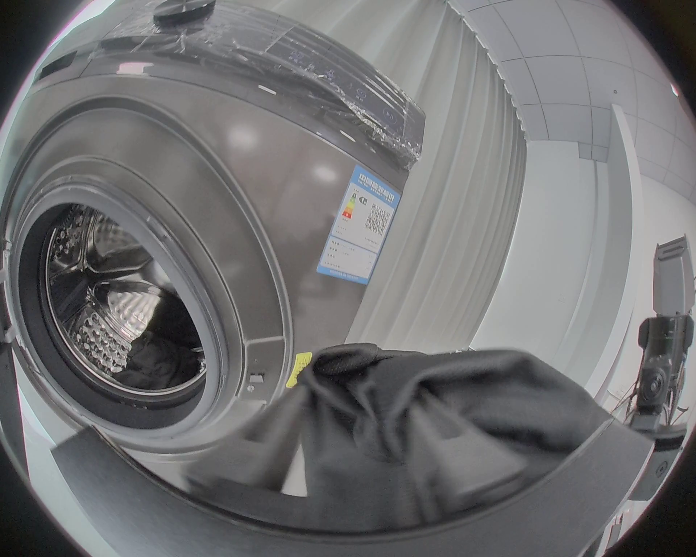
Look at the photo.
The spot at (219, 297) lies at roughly 14.8 cm from the camera.
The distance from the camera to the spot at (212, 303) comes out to 14.3 cm.
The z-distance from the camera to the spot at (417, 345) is 120.2 cm.
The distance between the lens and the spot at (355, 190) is 17.0 cm.
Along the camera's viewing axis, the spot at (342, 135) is 14.4 cm out.
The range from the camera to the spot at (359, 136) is 15.1 cm.
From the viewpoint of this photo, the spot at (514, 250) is 168.8 cm away.
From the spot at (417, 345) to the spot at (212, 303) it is 129.4 cm.
